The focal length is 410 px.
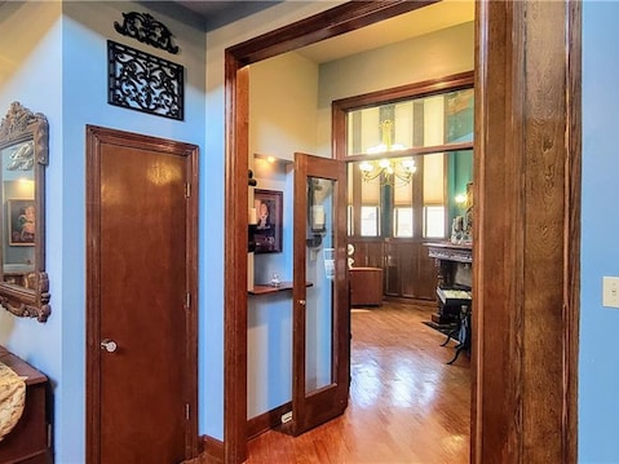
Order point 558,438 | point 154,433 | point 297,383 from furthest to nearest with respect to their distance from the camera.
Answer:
point 297,383, point 154,433, point 558,438

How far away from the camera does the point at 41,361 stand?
2.18 m

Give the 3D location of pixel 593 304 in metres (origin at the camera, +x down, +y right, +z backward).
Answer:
(0.31, 1.19, -1.86)

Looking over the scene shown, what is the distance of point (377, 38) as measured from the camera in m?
3.45

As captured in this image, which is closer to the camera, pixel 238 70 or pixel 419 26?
pixel 238 70

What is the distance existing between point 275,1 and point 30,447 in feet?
9.11

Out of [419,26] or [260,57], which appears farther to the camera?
[419,26]

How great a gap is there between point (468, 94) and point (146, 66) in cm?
255

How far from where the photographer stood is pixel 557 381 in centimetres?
191

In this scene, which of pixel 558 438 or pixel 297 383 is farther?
pixel 297 383

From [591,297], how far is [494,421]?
0.69 metres

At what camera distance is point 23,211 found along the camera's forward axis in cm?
231

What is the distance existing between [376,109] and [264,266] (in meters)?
1.86

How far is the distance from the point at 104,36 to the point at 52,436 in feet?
7.19

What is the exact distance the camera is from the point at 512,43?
6.33ft

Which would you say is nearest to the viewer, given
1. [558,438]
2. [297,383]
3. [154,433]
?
[558,438]

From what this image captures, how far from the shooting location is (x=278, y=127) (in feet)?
11.0

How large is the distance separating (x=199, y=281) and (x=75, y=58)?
4.91 ft

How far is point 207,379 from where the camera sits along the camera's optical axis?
2763 millimetres

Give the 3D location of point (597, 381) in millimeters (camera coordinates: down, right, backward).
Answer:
(634, 1211, -1860)

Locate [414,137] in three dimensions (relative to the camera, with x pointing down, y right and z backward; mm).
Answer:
(-836, 915, -3753)

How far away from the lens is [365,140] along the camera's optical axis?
12.9 feet

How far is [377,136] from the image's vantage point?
394 centimetres
